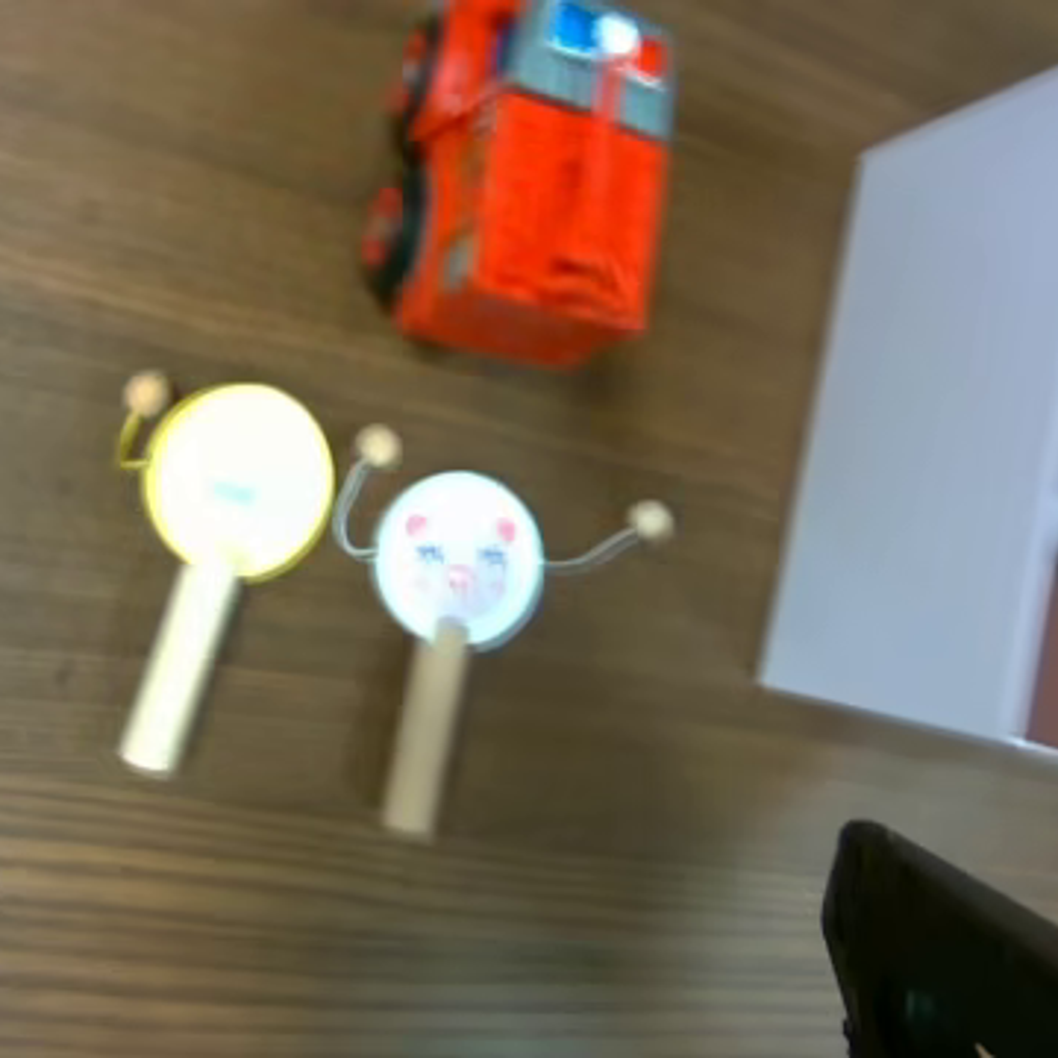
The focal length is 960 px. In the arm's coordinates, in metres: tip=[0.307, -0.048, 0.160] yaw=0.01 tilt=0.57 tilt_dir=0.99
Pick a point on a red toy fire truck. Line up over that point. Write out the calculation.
Red toy fire truck: at (509, 236)
Going straight down, the gripper lands at: (191, 668)
Gap right in the picture ≈ 0.063 m
Gap up in the picture ≈ 0.102 m
Picture right, in the arm's axes = (cos(yaw), sin(yaw)) = (cos(0.01), sin(0.01)) = (1.000, 0.010)
Picture up, in the arm's axes = (-sin(yaw), cos(yaw)) = (-0.010, 1.000)
Move = gap right × picture right + gap up × picture up = 0.063 × (1.000, 0.010) + 0.102 × (-0.010, 1.000) = (0.062, 0.103) m
New position = tip + move = (0.307, -0.048) + (0.062, 0.103) = (0.369, 0.055) m
Length of the move = √(0.062² + 0.103²) = 0.120 m
Lined up to begin with (within 0.02 m)? 0.120 ≥ 0.02, so no
